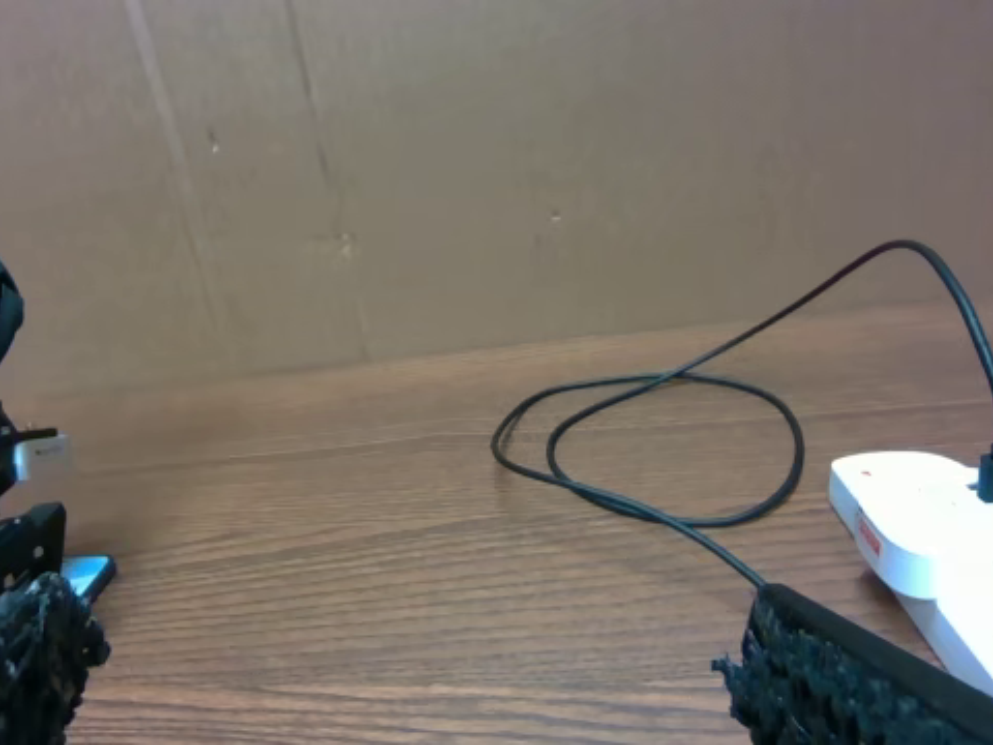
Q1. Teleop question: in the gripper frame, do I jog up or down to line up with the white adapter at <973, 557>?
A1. In the end effector's frame, the vertical direction toward the white adapter at <973, 557> is down.

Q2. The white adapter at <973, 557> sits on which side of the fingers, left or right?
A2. The side of the gripper that the white adapter at <973, 557> is on is the right.

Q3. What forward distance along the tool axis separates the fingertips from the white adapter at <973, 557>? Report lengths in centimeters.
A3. The along-axis distance from the fingertips to the white adapter at <973, 557> works out to 13.1 cm.

